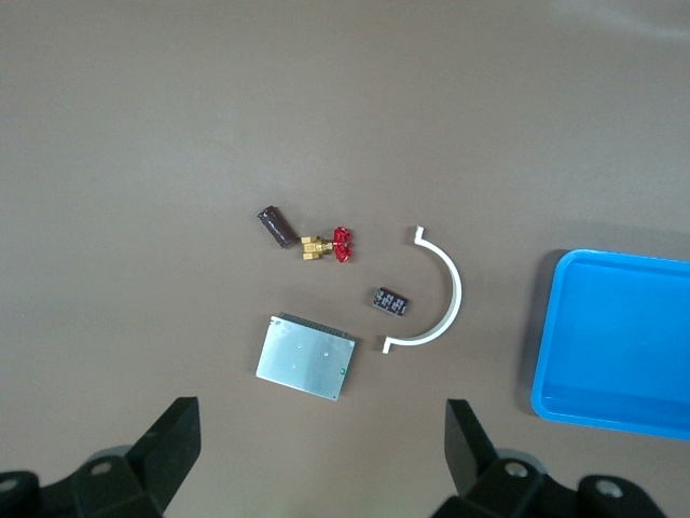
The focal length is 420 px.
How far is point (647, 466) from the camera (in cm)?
65.7
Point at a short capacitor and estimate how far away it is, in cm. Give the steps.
Pixel: (390, 301)
Endpoints: (374, 295), (406, 308)
Span in the image = sqrt((406 - 374)^2 + (308 - 295)^2) = 35 px
Real span ≈ 5.1 cm
Distance from the camera = focal length * real span / span in the image = 420 * 5.1 / 35 = 61.2 cm
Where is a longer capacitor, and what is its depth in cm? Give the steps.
Pixel: (275, 227)
Endpoints: (264, 208), (293, 245)
Span in the image = sqrt((293 - 264)^2 + (245 - 208)^2) = 47 px
Real span ≈ 6.8 cm
Distance from the camera = focal length * real span / span in the image = 420 * 6.8 / 47 = 60.8 cm
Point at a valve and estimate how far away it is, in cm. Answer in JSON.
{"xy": [327, 245], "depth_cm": 62.3}
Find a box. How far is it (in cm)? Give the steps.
Pixel: (307, 356)
Endpoints: (264, 342), (348, 369)
Span in the image = sqrt((348 - 264)^2 + (369 - 342)^2) = 88 px
Real span ≈ 13.2 cm
Distance from the camera = focal length * real span / span in the image = 420 * 13.2 / 88 = 63.0 cm
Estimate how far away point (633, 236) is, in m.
0.619
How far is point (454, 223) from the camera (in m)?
0.629
